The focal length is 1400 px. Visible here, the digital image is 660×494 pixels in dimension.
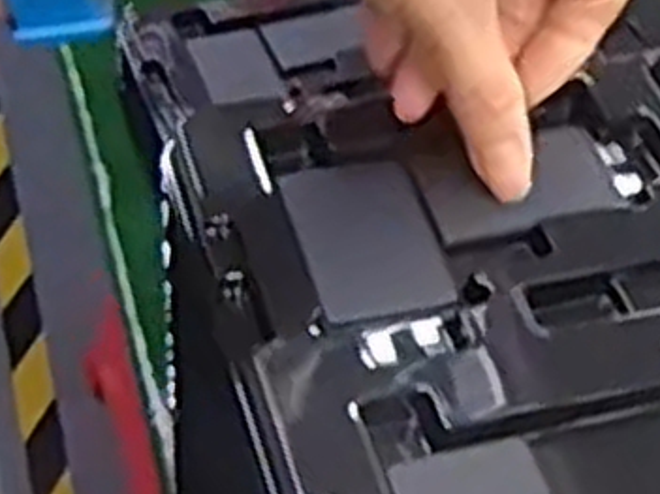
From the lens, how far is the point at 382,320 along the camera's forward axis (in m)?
0.359

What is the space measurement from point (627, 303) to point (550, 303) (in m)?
0.020

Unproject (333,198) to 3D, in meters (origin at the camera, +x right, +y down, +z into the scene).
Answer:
(0.001, -0.013, 0.386)

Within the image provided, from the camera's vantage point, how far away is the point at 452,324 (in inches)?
14.10

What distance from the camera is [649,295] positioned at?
1.194ft

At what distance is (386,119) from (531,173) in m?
0.043

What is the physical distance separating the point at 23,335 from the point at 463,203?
124.3 centimetres

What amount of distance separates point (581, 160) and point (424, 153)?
4.6 centimetres

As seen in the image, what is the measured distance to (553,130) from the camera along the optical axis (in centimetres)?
40.6

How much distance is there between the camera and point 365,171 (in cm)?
39.2

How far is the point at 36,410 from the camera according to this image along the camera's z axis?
1.471 m

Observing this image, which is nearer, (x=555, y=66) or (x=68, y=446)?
(x=555, y=66)

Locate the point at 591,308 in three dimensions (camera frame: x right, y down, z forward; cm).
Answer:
(6.7, 1.6, 36.1)

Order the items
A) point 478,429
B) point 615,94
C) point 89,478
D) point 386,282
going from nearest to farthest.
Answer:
point 478,429
point 386,282
point 615,94
point 89,478

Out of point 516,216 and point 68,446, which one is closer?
point 516,216

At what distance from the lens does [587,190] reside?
0.391 metres

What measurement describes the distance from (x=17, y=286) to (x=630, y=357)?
4.339ft

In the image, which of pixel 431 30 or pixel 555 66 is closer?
pixel 431 30

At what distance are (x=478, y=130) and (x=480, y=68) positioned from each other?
1.8 cm

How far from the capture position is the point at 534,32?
1.317 feet

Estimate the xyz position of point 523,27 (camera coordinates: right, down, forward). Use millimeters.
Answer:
(56, -63, 408)

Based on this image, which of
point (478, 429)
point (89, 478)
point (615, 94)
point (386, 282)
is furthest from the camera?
point (89, 478)

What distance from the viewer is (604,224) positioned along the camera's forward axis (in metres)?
0.382
